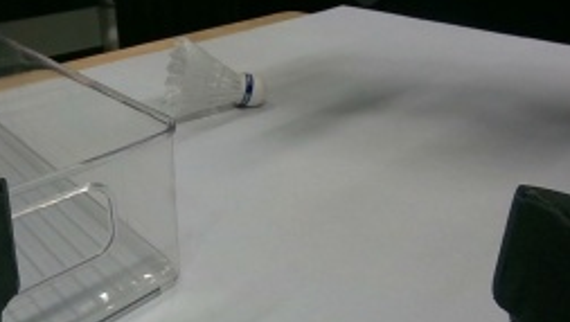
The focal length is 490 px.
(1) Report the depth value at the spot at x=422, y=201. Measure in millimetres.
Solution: 300 millimetres.
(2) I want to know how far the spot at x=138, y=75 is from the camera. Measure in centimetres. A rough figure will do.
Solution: 46 centimetres.
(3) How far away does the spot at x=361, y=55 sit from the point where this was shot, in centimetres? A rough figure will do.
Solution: 54 centimetres.
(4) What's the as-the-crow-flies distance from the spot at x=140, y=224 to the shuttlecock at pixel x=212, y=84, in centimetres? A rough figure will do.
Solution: 20 centimetres.
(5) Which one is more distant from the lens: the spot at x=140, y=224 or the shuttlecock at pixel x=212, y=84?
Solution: The shuttlecock at pixel x=212, y=84.
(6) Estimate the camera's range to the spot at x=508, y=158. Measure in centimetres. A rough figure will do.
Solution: 36 centimetres.
